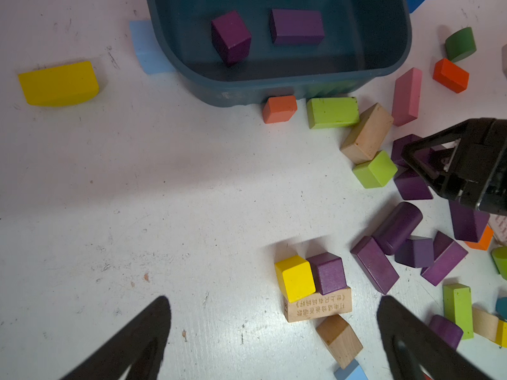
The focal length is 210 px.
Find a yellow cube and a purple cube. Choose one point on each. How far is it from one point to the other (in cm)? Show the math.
Yellow cube: at (294, 275), depth: about 20.5 cm
Purple cube: at (231, 33), depth: about 20.4 cm
Difference across the image: about 22.4 cm
Depth difference = 20.5 - 20.4 = 0.1 cm
Total distance = sqrt(difference across the image^2 + depth difference^2) = sqrt(22.4^2 + 0.1^2) = 22.4 cm
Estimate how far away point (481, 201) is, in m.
0.16
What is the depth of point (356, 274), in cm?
25.5
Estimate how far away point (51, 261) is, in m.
0.18
